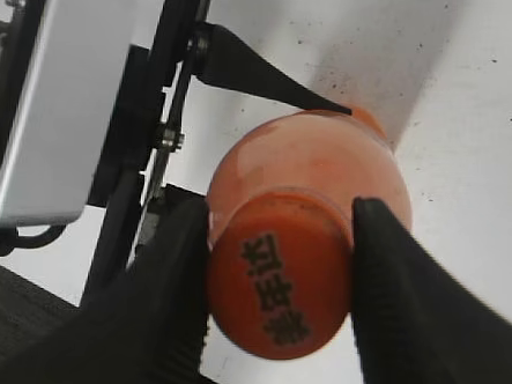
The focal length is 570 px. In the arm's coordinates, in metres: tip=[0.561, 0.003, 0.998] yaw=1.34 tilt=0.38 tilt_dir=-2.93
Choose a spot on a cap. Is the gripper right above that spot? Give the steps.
Cap: at (275, 285)
Going straight down, the gripper lands at: (282, 243)
Offset right in the picture ~ 0.001 m
Offset up in the picture ~ -0.004 m
Picture right, in the arm's axes = (cos(yaw), sin(yaw)) = (cos(1.34), sin(1.34)) = (0.229, 0.973)
Picture up, in the arm's axes = (-sin(yaw), cos(yaw)) = (-0.973, 0.229)
Move = offset right * picture right + offset up * picture up = 0.001 * (0.229, 0.973) + (-0.004) * (-0.973, 0.229) = (0.004, 0.000) m
Goal = tip + move = (0.561, 0.003) + (0.004, 0.000) = (0.565, 0.003) m
Distance to move = sqrt(0.004**2 + 0.000**2) = 0.004 m
Lined up (within 0.02 m)? 0.004 < 0.02, so yes
